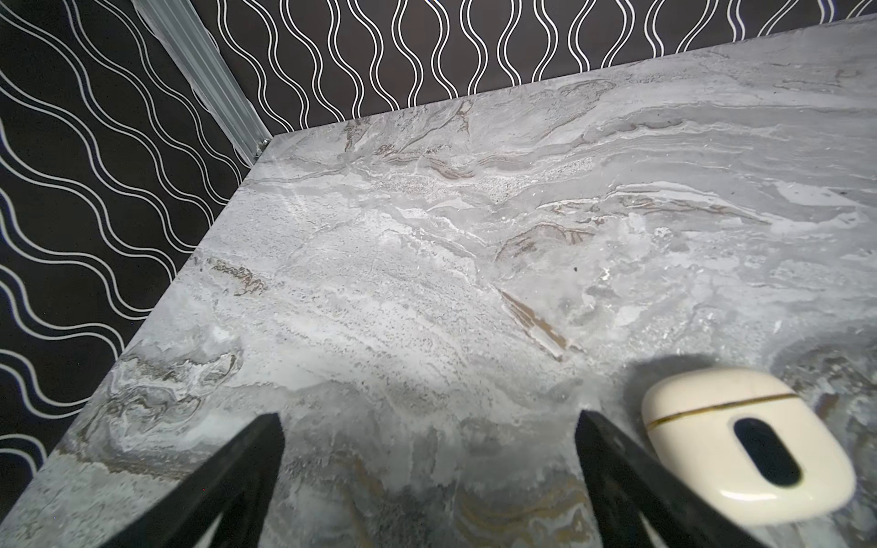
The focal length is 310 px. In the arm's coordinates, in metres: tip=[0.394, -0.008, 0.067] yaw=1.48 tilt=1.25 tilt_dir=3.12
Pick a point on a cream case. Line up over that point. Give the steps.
Cream case: at (741, 440)
Where the gripper would land: (455, 476)
Gap right in the picture: about 0.102 m
Gap up in the picture: about 0.001 m
Picture right, in the arm's axes = (cos(yaw), sin(yaw)) = (cos(1.48), sin(1.48)) = (0.091, 0.996)
Picture up, in the arm's axes = (-sin(yaw), cos(yaw)) = (-0.996, 0.091)
Move = gap right * picture right + gap up * picture up = 0.102 * (0.091, 0.996) + 0.001 * (-0.996, 0.091) = (0.008, 0.102) m
Goal = tip + move = (0.394, -0.008) + (0.008, 0.102) = (0.402, 0.094) m
Length of the move = sqrt(0.008^2 + 0.102^2) = 0.102 m
Already lined up (within 0.02 m)? 0.102 >= 0.02, so no
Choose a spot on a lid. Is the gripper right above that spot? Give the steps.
Lid: at (701, 389)
Where the gripper would land: (455, 476)
Gap right in the picture: about 0.100 m
Gap up in the picture: about 0.018 m
Picture right, in the arm's axes = (cos(yaw), sin(yaw)) = (cos(1.48), sin(1.48)) = (0.091, 0.996)
Picture up, in the arm's axes = (-sin(yaw), cos(yaw)) = (-0.996, 0.091)
Move = gap right * picture right + gap up * picture up = 0.100 * (0.091, 0.996) + 0.018 * (-0.996, 0.091) = (-0.009, 0.101) m
Goal = tip + move = (0.394, -0.008) + (-0.009, 0.101) = (0.385, 0.093) m
Length of the move = sqrt((-0.009)^2 + 0.101^2) = 0.101 m
Lined up (within 0.02 m)? 0.101 >= 0.02, so no
